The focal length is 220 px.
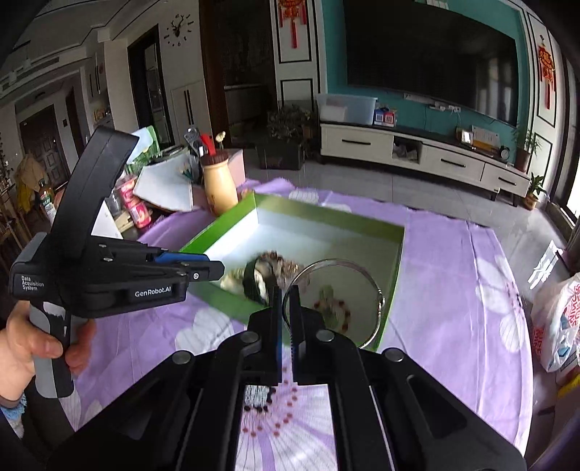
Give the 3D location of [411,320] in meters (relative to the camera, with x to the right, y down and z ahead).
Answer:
(0.169, 0.115, 0.252)

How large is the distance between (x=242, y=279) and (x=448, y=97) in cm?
205.9

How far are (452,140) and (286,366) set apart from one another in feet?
6.65

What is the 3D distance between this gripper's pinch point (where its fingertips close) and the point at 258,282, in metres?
0.16

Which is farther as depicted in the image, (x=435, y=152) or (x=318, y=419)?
(x=435, y=152)

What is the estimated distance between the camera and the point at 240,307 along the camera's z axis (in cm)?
23.6

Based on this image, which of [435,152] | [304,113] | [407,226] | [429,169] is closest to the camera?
[407,226]

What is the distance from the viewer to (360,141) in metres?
1.59

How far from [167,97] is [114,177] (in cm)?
329.3

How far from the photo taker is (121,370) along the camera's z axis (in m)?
0.20

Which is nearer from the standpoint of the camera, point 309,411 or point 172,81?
point 309,411

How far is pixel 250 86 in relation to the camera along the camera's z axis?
9.511 ft

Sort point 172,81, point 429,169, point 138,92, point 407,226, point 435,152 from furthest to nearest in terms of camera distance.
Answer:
1. point 138,92
2. point 172,81
3. point 429,169
4. point 435,152
5. point 407,226

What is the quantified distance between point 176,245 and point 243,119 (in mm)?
3216

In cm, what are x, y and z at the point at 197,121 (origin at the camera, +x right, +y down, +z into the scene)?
(-113.3, -145.8, 240.6)

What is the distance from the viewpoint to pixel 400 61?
121.6 cm

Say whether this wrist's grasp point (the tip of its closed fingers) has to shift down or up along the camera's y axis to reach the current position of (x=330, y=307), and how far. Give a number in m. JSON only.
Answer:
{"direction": "down", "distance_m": 0.059}

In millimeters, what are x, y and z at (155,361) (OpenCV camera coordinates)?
(-173, 166, 223)

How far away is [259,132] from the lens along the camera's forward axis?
3.06m

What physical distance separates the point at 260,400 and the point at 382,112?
1.89 m

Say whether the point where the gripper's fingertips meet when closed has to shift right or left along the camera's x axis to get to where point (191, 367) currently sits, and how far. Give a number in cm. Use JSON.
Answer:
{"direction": "left", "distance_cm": 3.3}

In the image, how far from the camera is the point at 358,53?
1.32m

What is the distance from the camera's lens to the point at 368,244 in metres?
0.35

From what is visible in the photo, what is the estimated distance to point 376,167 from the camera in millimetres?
1741

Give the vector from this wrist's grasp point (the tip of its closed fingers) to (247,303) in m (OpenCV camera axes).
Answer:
(-0.041, 0.033, 0.092)

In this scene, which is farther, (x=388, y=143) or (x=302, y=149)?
(x=302, y=149)

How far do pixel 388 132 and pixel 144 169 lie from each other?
5.340 feet
